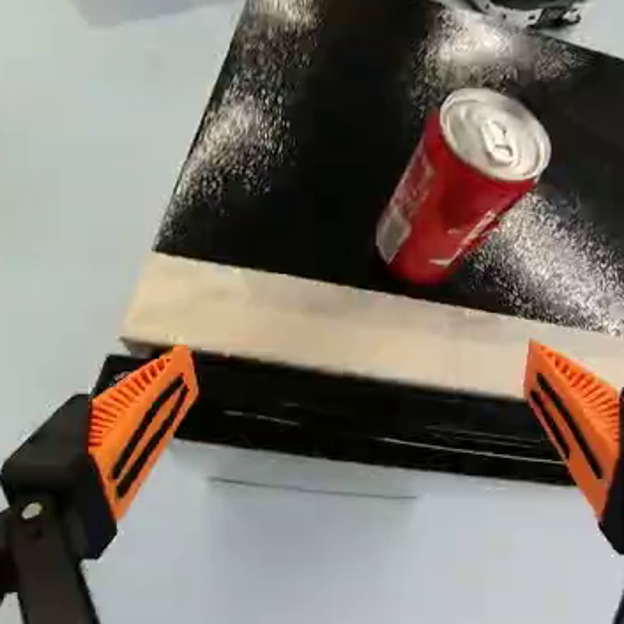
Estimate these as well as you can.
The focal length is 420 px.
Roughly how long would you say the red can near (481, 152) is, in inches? 4.4 in
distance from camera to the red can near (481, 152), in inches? 7.3 in
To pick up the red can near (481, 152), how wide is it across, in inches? 2.0 in
